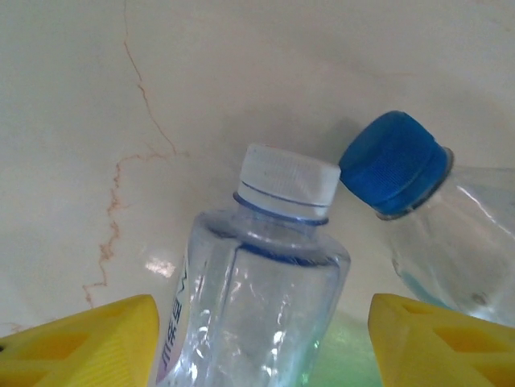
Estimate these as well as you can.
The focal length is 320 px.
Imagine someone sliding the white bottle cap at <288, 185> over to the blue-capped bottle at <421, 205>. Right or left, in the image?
Right.
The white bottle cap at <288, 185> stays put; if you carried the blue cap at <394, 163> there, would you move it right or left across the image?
Left.
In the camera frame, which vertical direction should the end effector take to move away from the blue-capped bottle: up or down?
Down.
